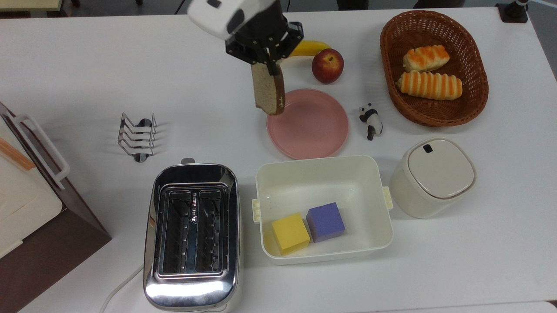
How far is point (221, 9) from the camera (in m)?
0.484
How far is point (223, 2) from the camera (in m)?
0.484
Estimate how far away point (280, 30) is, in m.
0.589
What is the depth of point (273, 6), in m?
0.533
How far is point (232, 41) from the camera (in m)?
0.612
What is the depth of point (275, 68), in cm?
67.4
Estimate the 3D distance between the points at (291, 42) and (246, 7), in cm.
14.0
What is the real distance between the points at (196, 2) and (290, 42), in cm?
17.2
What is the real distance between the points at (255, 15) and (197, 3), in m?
0.078
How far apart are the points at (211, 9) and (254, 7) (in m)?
0.055
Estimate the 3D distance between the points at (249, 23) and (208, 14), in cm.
6.8
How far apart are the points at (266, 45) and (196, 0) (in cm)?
14.7
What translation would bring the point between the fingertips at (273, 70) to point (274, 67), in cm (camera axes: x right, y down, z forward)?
0.3, 0.0, -2.6
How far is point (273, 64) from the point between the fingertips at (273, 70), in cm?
3.3
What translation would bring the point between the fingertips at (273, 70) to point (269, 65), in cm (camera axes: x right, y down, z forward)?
-0.7, -0.2, -3.2
